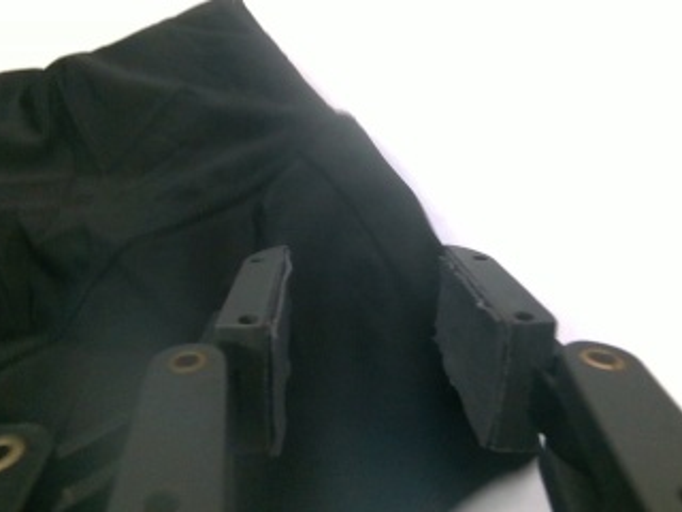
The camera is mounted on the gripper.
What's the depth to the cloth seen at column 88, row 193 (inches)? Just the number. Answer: 7.1
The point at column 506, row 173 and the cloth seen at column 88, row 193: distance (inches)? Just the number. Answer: 6.7
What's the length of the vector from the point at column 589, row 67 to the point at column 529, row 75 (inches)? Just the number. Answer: 1.1
